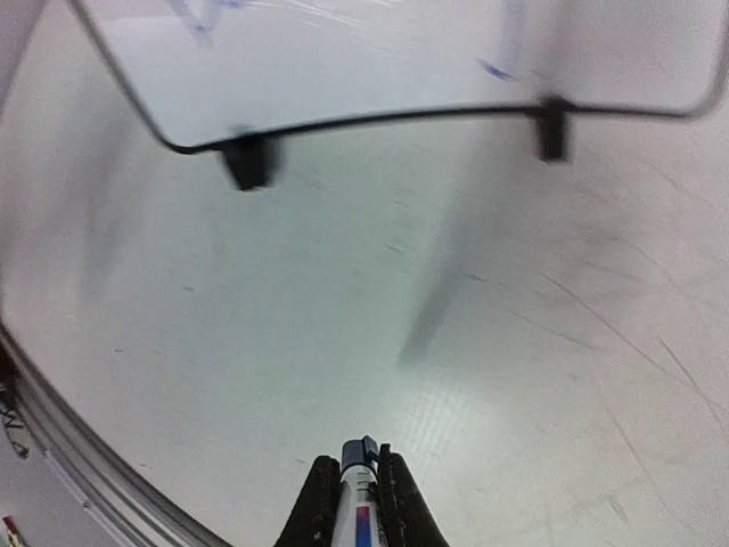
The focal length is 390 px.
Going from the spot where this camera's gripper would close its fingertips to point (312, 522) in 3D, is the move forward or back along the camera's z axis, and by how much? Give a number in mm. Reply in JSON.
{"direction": "back", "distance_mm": 31}

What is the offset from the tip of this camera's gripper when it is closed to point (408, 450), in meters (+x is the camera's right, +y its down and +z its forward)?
(0.027, 0.046, 0.109)

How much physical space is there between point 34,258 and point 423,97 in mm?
420

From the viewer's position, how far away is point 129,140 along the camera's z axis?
0.889 ft

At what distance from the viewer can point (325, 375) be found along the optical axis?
218mm

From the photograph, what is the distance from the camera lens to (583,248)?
17.2cm

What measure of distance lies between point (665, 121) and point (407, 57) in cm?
14.3

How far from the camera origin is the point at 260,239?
23.0 centimetres

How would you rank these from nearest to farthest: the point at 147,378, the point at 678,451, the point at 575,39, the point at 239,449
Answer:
the point at 575,39 → the point at 678,451 → the point at 239,449 → the point at 147,378

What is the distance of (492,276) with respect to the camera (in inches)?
7.37

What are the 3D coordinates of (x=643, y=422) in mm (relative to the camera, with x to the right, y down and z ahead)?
(153, 78, 160)

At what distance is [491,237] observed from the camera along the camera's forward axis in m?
0.187

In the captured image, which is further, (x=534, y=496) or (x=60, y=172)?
(x=60, y=172)

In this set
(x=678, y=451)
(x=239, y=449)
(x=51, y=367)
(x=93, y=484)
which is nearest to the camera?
(x=678, y=451)

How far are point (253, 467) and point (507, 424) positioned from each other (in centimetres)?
16.6

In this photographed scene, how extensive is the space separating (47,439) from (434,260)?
450mm

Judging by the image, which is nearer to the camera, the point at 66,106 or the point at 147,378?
the point at 147,378

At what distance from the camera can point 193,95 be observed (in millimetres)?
179

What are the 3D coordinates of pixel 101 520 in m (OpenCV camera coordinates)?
(-0.263, 0.253, 0.292)

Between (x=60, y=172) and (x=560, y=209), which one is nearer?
(x=560, y=209)

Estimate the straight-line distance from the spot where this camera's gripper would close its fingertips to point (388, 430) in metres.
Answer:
0.119

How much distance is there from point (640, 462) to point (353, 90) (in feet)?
0.806

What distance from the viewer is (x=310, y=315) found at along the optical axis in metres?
0.220

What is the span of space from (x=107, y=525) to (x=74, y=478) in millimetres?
63

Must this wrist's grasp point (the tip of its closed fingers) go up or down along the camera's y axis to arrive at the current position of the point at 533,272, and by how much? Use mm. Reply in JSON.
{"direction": "up", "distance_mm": 53}

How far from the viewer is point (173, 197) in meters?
0.253

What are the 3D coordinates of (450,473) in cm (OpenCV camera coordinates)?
(5.3, 11.0, 19.5)
